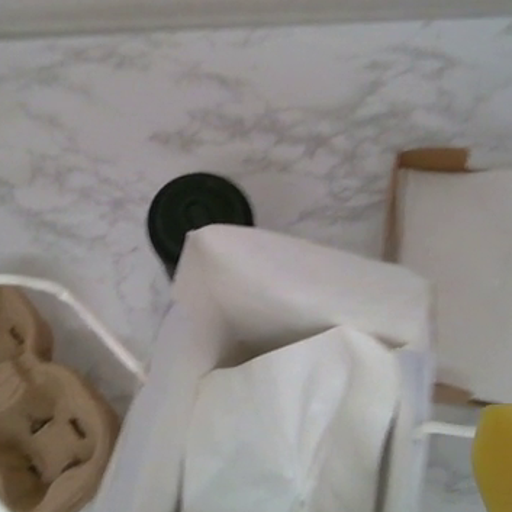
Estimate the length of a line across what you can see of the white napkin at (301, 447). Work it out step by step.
Actual size ≈ 11.1 cm
Edge pixels: (189, 430), (380, 459)
Apparent size = √((380 - 189)² + (459 - 430)²) = 193 px
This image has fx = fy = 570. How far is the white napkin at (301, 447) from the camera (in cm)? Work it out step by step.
Distance = focal length · actual size / apparent size = 570 · 11.1 / 193 = 32.8 cm
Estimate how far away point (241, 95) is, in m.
0.655
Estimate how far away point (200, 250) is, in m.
0.274
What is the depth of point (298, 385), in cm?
30.8
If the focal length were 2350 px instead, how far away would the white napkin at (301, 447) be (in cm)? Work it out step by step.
Distance = focal length · actual size / apparent size = 2350 · 11.1 / 193 = 135.2 cm
